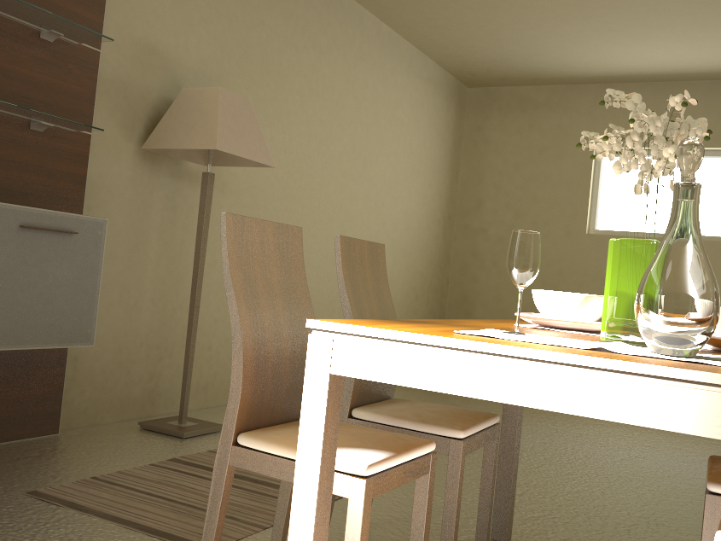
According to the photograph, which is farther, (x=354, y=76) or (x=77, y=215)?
(x=354, y=76)

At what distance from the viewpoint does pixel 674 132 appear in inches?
71.2

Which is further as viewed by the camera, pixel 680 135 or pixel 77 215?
pixel 77 215

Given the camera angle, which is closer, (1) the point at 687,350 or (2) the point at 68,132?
(1) the point at 687,350

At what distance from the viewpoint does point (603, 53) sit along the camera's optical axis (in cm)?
635

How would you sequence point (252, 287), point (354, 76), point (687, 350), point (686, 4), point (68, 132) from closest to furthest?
point (687, 350) → point (252, 287) → point (68, 132) → point (686, 4) → point (354, 76)

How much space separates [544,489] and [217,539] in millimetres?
2002

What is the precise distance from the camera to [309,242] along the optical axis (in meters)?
5.50

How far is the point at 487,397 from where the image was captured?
1.35 metres

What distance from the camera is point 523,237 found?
166 cm

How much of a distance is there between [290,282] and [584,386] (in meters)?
1.07

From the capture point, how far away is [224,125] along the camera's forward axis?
12.5ft

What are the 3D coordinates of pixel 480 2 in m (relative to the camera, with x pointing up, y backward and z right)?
(1.97, -5.54, 0.89)

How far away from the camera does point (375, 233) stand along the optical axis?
637 cm

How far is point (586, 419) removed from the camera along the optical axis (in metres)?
5.65

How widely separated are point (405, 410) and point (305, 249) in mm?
3178

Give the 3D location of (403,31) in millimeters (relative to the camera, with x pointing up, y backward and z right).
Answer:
(2017, -6350, 360)

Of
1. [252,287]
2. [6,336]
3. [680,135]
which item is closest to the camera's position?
[680,135]

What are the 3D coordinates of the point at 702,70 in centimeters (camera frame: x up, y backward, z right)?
(175, -650, 299)

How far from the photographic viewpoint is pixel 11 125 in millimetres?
3314

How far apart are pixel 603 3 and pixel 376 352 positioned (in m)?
4.66

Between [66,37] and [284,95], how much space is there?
1.84 meters

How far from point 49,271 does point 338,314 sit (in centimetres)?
304
